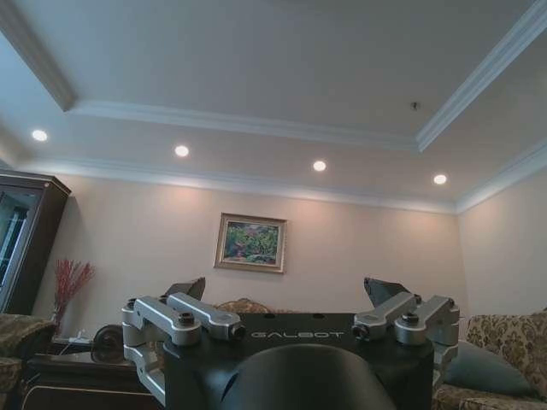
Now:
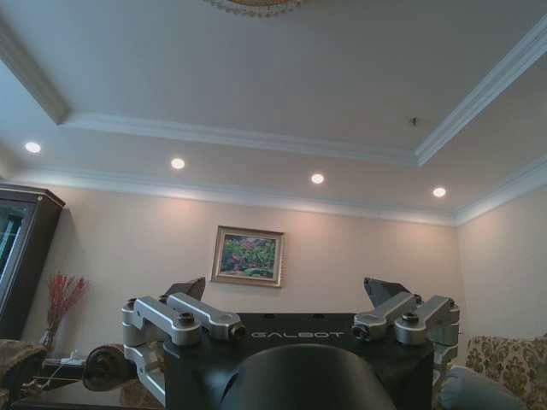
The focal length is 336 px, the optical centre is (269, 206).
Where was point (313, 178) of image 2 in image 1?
[315, 166]
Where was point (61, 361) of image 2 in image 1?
[69, 340]
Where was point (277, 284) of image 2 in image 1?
[280, 269]
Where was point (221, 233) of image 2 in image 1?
[225, 220]
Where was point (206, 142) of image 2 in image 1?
[210, 128]
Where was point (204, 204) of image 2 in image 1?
[208, 191]
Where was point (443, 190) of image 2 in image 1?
[443, 177]
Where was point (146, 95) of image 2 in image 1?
[151, 80]
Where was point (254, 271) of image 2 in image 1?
[257, 257]
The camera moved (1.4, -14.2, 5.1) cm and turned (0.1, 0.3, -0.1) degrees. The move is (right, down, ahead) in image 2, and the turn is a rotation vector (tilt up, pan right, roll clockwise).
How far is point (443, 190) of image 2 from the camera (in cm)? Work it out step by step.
In image 1: (443, 177)
Lens distortion: small
Corrected for the turn = (443, 177) rotated by (-0.1, -0.3, 0.1) degrees = (441, 178)
Shift in y = 178 − 190 = -12 px
Pixels from centre = 178 − 206 = -28 px
Depth = (focal length × move down − pixels from centre × move ahead) ÷ shift = (336 × (-14.2) − (-28) × 5.1) ÷ (-12) = (-4771.2 − (-142.8)) ÷ (-12) = -4628.4 ÷ (-12) = 385.7 cm
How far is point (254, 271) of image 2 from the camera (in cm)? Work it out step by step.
In image 1: (257, 257)
Lens distortion: small
Corrected for the turn = (257, 257) rotated by (-0.1, -0.3, 0.1) degrees = (255, 258)
Shift in y = 258 − 271 = -13 px
Pixels from centre = 258 − 206 = 52 px
Depth = (focal length × move down − pixels from centre × move ahead) ÷ shift = (336 × (-14.2) − 52 × 5.1) ÷ (-13) = (-4771.2 − 265.2) ÷ (-13) = -5036.4 ÷ (-13) = 387.4 cm
